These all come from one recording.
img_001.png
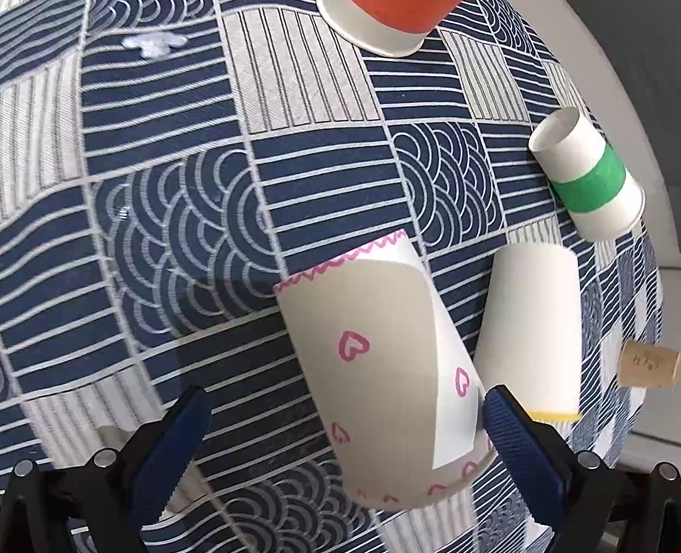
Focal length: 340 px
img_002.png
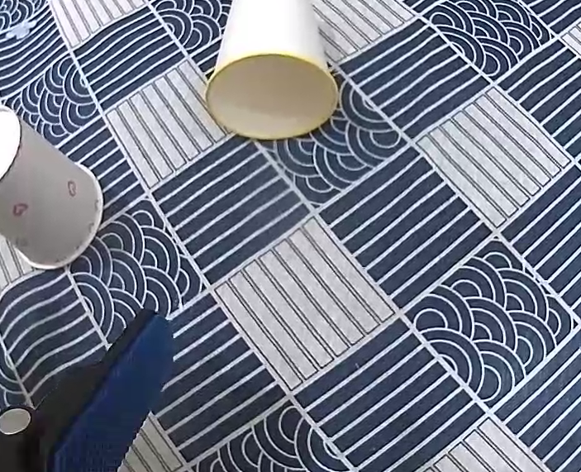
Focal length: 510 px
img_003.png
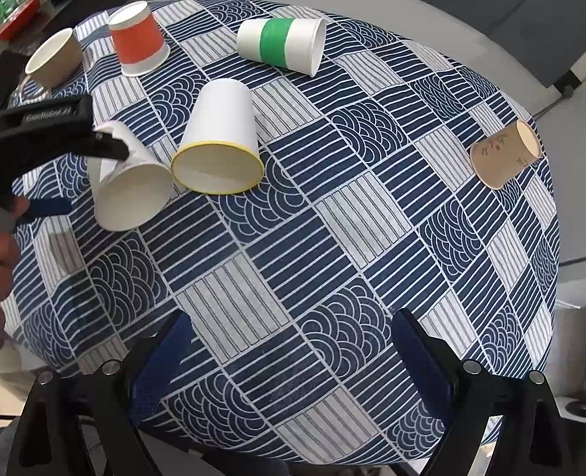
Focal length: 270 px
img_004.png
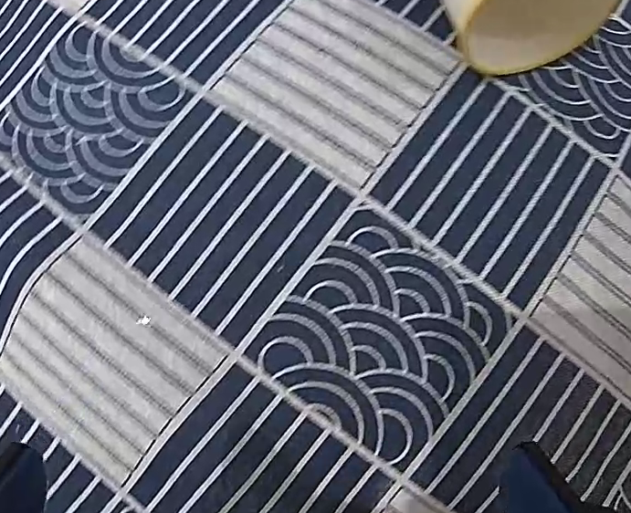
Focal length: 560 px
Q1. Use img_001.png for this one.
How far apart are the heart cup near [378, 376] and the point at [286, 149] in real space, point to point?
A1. 10.6 cm

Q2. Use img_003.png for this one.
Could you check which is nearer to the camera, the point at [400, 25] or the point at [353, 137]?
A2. The point at [353, 137]

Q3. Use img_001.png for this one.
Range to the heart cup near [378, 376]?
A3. 9.9 cm

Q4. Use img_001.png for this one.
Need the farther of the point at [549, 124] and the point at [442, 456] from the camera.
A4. The point at [549, 124]

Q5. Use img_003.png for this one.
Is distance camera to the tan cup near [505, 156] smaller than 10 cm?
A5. No

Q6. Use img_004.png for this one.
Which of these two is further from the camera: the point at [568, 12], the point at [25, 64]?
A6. The point at [25, 64]

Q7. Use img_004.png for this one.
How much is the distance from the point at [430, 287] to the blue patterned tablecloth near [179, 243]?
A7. 9.5 cm

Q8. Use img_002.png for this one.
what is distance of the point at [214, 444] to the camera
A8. 26.6 cm

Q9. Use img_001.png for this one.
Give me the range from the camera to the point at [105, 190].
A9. 11.2 cm

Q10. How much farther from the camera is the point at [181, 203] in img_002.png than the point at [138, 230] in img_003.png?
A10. 9.0 cm

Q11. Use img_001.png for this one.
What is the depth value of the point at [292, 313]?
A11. 11.1 cm

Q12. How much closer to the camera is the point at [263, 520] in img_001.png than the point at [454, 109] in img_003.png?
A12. 16.0 cm

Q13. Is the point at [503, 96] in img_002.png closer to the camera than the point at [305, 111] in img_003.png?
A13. No

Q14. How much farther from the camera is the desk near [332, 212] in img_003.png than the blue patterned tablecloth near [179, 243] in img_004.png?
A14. 3.6 cm

